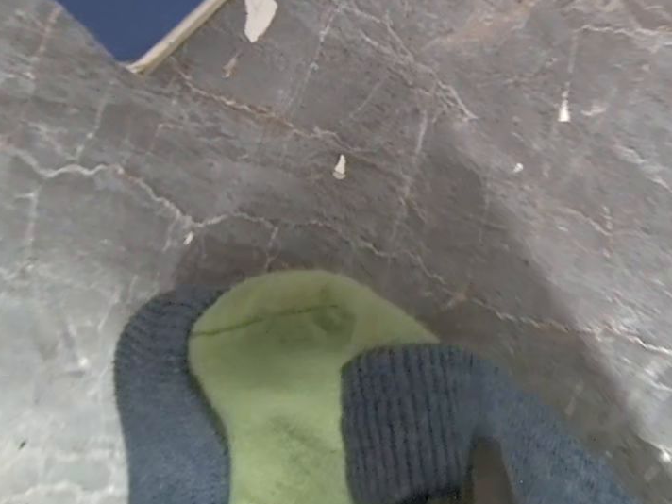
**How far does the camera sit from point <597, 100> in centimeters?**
13.8 centimeters.

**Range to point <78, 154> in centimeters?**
13.1 centimeters.

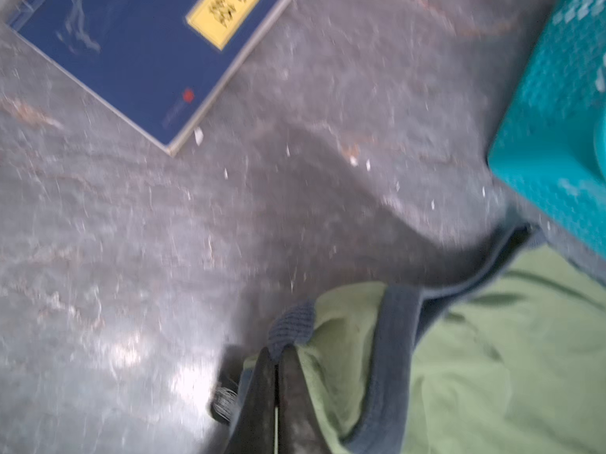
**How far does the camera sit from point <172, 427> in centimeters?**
19.5 centimeters.

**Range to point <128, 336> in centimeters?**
18.5 centimeters.

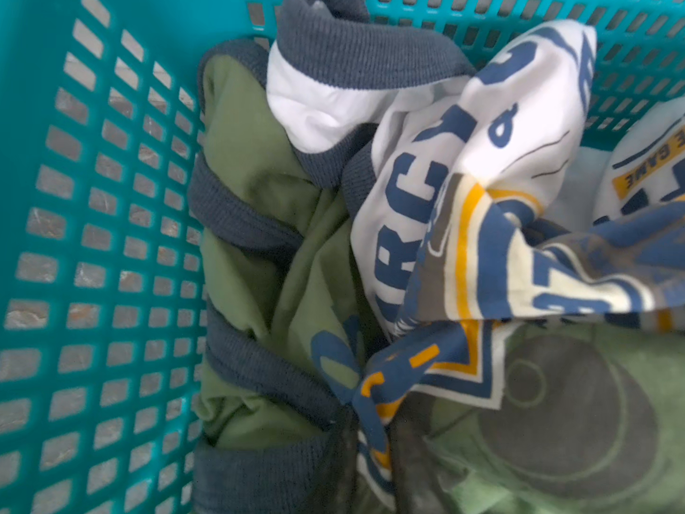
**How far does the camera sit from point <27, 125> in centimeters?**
8.7 centimeters.

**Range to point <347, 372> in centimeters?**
10.6 centimeters.

